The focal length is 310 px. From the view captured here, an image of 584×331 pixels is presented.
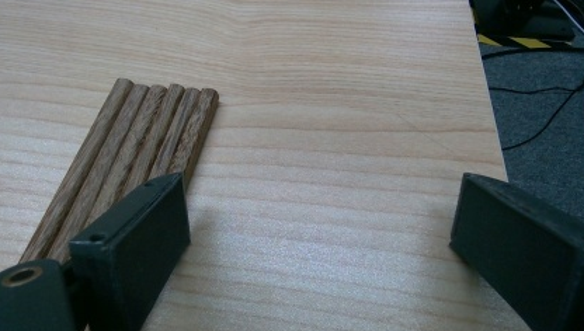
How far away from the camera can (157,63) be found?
5.46 inches

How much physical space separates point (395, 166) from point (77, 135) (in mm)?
125

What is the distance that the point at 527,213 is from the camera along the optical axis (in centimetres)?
6.4

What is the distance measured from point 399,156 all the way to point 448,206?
2.5cm

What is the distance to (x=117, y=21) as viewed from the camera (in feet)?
0.502

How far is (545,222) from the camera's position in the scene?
0.200 feet

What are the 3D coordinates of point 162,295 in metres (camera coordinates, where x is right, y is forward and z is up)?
(-0.039, 0.091, -0.039)

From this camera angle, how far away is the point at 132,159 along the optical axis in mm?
109

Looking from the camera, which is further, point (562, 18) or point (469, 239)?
point (562, 18)

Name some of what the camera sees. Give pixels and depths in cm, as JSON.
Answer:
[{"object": "wooden slatted mat", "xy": [128, 156], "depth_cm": 10.9}]

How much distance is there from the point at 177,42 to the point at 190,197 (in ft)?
0.269

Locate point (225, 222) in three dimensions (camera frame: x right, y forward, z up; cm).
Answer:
(-2.3, 10.3, -1.9)

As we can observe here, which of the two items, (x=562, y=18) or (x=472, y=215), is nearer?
(x=472, y=215)

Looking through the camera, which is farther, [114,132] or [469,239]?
[114,132]

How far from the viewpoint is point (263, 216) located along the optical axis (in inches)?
4.10

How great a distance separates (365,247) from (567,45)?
4.398 ft

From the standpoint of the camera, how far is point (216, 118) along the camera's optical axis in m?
0.123

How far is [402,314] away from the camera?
0.294 ft
